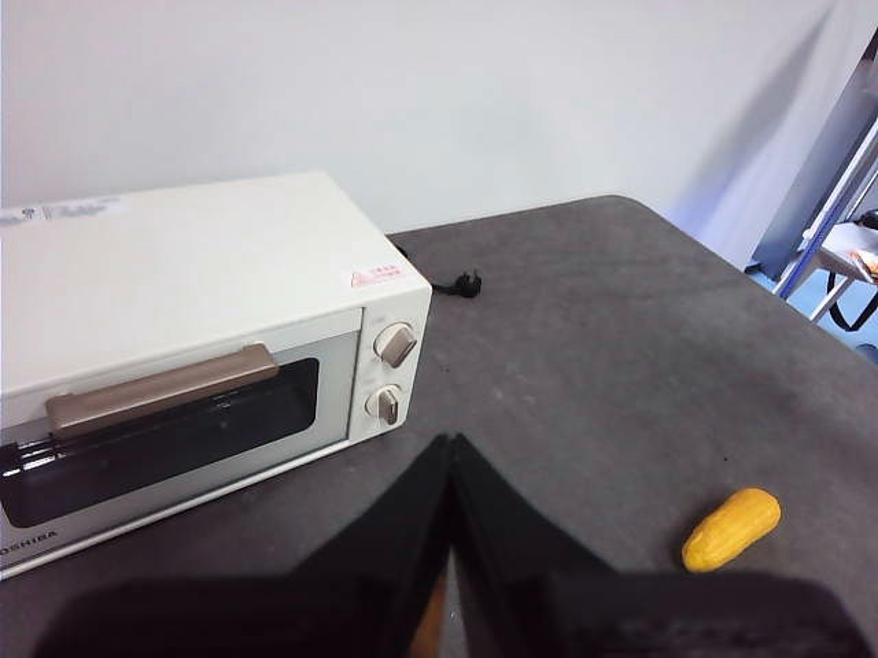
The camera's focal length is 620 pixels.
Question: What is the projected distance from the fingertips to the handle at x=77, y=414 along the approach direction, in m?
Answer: 0.223 meters.

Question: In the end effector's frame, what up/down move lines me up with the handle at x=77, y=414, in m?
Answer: Down by 0.105 meters.

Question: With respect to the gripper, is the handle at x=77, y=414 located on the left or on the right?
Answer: Left.

